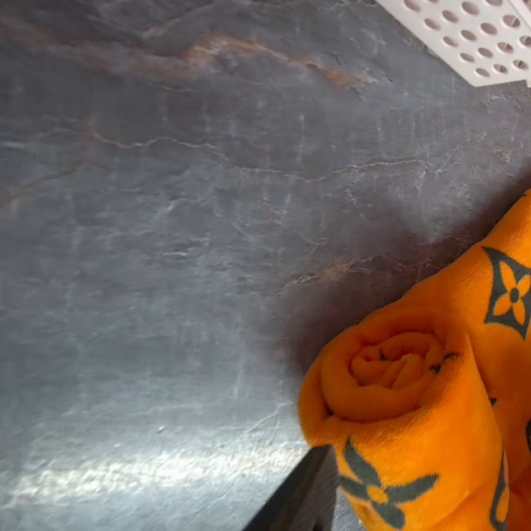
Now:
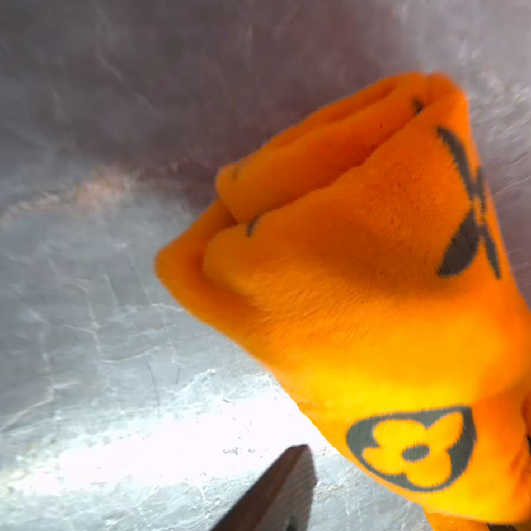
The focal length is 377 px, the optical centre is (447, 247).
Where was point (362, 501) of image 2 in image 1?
hidden
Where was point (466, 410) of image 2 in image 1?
moved
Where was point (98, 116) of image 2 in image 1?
[340, 227]
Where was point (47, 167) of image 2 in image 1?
[310, 258]
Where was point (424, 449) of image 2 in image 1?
moved
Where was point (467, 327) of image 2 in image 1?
moved
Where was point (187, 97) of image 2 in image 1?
[384, 214]
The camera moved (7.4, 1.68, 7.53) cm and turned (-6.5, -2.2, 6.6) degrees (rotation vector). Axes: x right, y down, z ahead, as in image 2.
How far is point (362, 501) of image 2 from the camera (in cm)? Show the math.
In image 1: hidden, so can't triangulate
Estimated depth ≈ 24.3 cm
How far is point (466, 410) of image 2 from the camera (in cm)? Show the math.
In image 1: it moved, so can't triangulate
Estimated depth ≈ 15.4 cm
